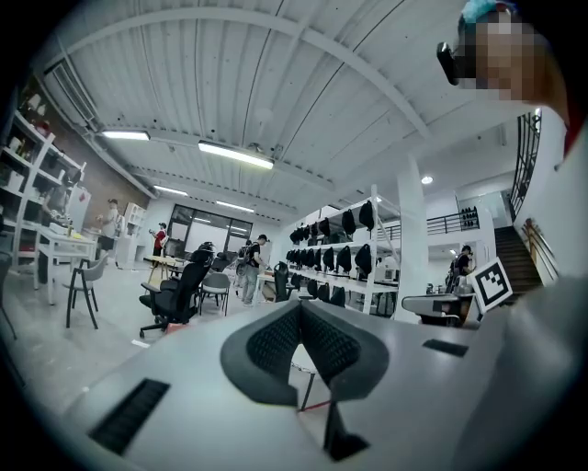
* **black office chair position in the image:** (175, 297)
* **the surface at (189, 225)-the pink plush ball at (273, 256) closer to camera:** no pink plush ball visible
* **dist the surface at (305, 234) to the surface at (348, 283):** 1.21 metres
